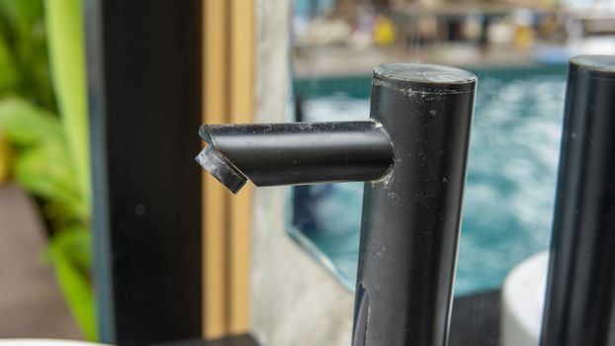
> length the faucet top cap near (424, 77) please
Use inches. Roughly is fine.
approx. 2 in
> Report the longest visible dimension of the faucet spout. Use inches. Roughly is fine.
approx. 4 in
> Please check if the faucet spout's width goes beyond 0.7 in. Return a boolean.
true
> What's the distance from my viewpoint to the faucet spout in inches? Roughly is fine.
approx. 20 in
